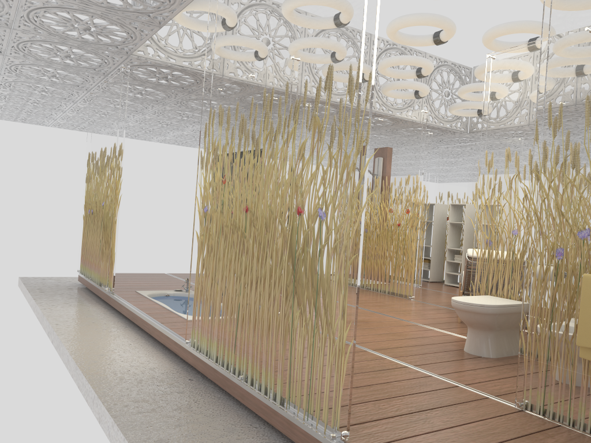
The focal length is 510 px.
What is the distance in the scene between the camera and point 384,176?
7.55 metres

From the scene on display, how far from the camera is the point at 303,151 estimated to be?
8.41 ft

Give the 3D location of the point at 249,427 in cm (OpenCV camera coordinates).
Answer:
(-25, 111, 277)

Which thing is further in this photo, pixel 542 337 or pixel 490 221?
pixel 490 221

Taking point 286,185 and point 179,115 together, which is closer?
point 286,185

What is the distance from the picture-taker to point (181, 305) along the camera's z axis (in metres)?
5.58

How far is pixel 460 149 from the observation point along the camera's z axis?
952cm

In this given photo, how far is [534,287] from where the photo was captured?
2822 mm

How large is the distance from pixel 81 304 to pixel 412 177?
452cm

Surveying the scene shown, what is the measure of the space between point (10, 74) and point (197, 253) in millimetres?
5606

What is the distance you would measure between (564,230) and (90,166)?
611 centimetres

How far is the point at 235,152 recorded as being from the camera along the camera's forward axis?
3.22 meters

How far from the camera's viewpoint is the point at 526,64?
14.2 feet

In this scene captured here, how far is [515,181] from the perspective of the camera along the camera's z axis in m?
4.35

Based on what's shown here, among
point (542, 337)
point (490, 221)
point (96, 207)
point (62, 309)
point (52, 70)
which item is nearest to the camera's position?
point (542, 337)

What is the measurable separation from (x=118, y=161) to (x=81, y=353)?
276 cm

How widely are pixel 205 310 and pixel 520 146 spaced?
2935 mm

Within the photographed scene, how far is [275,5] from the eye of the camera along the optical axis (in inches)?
114

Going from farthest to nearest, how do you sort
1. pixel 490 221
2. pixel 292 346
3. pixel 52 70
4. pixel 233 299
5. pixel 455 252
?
pixel 455 252 > pixel 52 70 > pixel 490 221 > pixel 233 299 > pixel 292 346

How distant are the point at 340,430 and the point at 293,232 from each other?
0.96 meters

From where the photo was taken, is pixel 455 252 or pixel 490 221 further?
pixel 455 252

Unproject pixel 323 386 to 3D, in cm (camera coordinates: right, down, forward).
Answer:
(13, 74, 231)

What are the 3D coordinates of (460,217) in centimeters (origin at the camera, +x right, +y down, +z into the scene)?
(301, -8, 935)
